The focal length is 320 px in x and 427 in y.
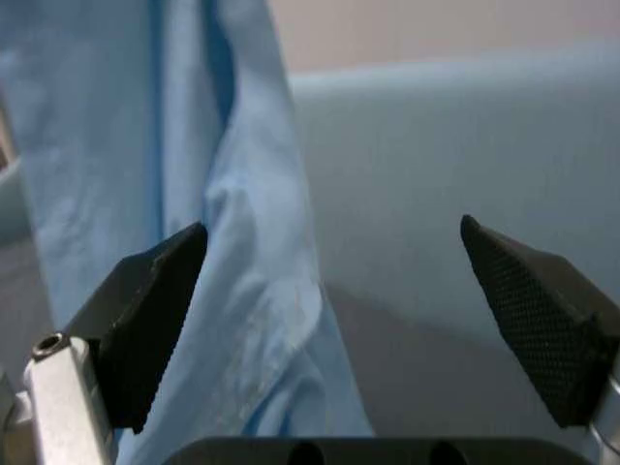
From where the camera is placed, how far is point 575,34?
16.98 inches

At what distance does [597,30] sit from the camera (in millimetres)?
417

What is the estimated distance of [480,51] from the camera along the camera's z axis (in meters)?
0.503

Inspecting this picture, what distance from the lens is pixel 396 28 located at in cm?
57.3

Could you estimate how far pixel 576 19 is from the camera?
1.405 feet

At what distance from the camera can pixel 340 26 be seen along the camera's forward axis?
63.5 centimetres

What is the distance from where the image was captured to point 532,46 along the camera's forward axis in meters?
0.461
